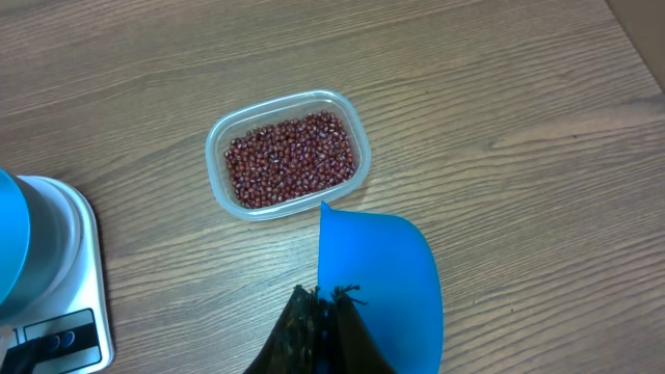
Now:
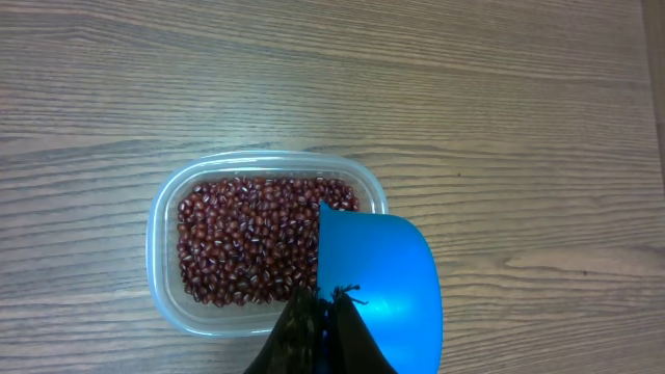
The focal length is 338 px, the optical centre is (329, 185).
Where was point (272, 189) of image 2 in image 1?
[279, 128]
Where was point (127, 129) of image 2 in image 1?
[186, 130]
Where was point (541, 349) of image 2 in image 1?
[553, 207]
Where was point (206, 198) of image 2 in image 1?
[239, 146]
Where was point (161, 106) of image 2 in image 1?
[203, 111]
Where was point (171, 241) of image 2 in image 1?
[225, 176]
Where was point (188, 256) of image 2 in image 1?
[238, 184]
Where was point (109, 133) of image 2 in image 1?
[177, 136]
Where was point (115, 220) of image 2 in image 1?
[193, 186]
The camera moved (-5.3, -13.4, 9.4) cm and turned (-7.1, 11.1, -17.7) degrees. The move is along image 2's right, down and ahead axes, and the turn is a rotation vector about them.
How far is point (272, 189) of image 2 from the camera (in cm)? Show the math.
In image 1: (279, 128)
Lens distortion: small
Corrected for the turn = (279, 128) rotated by (7.1, -11.1, 17.7) degrees = (236, 57)
Parallax in y = 57 - 189 = -132 px
Pixels from centre = 57 - 185 = -128 px
Depth = (focal length * move down - pixels from centre * move ahead) / parallax = (338 * (-13.4) - (-128) * 9.4) / (-132) = (-4529.2 - (-1203.2)) / (-132) = -3326 / (-132) = 25.2 cm
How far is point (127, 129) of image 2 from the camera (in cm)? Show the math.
In image 1: (186, 130)
Lens distortion: small
Corrected for the turn = (186, 130) rotated by (7.1, -11.1, 17.7) degrees = (129, 19)
Parallax in y = 19 - 129 = -110 px
Pixels from centre = 19 - 185 = -166 px
Depth = (focal length * move down - pixels from centre * move ahead) / parallax = (338 * (-13.4) - (-166) * 9.4) / (-110) = (-4529.2 - (-1560.4)) / (-110) = -2968.8 / (-110) = 27.0 cm
